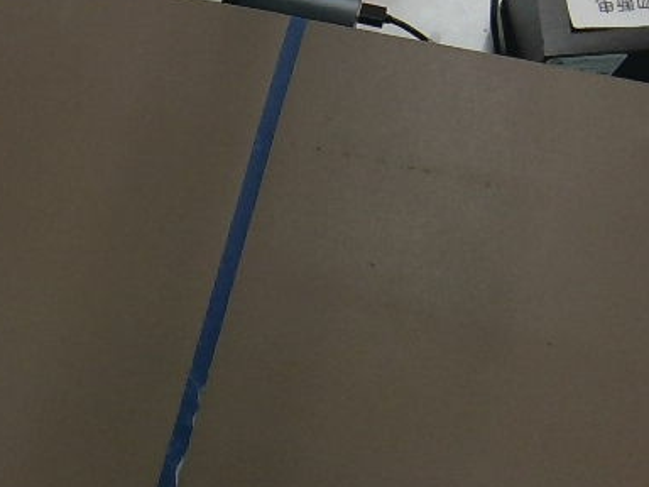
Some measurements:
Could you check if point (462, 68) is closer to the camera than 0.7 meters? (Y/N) Y
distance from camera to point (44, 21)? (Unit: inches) roughly 18.1 inches
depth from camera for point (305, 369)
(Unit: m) roughly 0.411 meters
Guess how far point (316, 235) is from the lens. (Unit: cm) roughly 43.1 centimeters
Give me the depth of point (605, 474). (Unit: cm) roughly 40.4 centimeters
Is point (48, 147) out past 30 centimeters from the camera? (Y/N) Y
